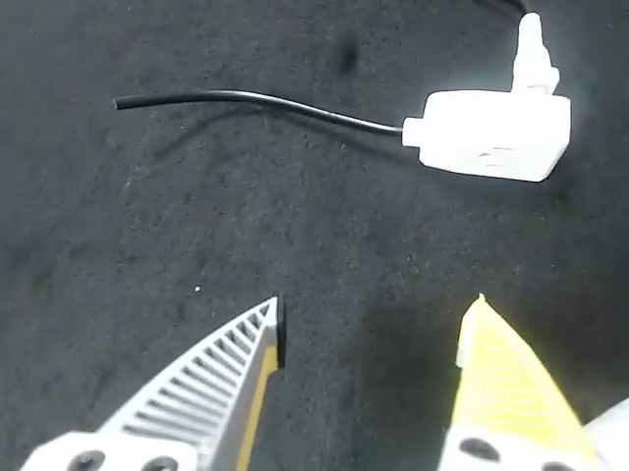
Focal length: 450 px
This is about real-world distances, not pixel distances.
distance from the spot at (242, 165) to the spot at (48, 108) = 109 mm
farther one between the spot at (409, 367) and the spot at (16, 255) = The spot at (16, 255)
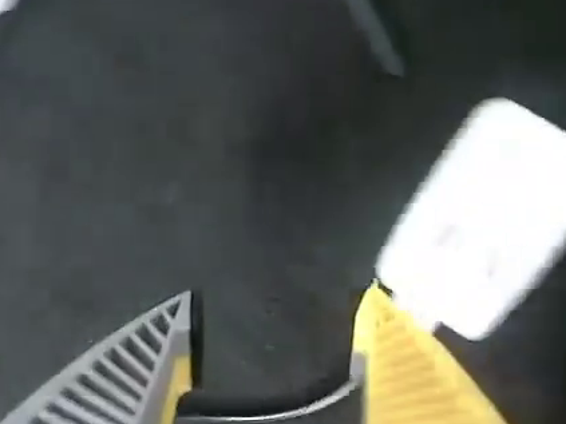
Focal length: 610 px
distance from the spot at (356, 248) to the spot at (105, 360) = 81 mm
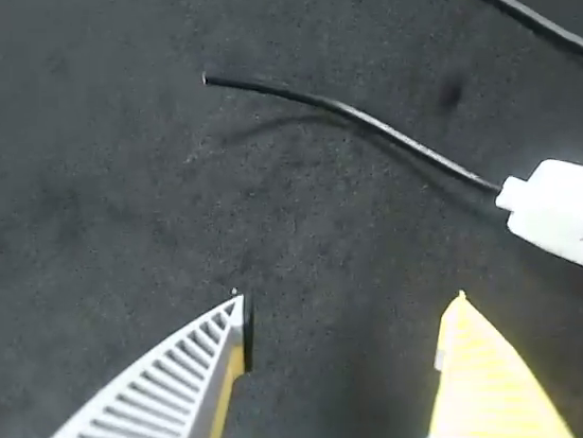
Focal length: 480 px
distance from the spot at (350, 188) to the spot at (213, 251) = 61 mm
